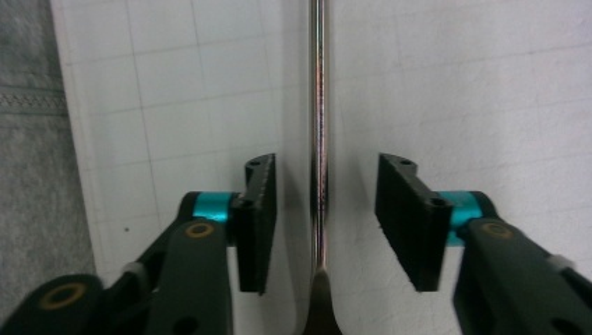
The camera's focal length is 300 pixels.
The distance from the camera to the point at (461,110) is 4.2 inches.
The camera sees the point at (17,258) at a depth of 6.6 inches.
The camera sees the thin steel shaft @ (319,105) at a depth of 4.2 inches.
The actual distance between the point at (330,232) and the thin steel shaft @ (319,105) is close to 1.8 inches.
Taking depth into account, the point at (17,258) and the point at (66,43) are 5.2 inches apart.
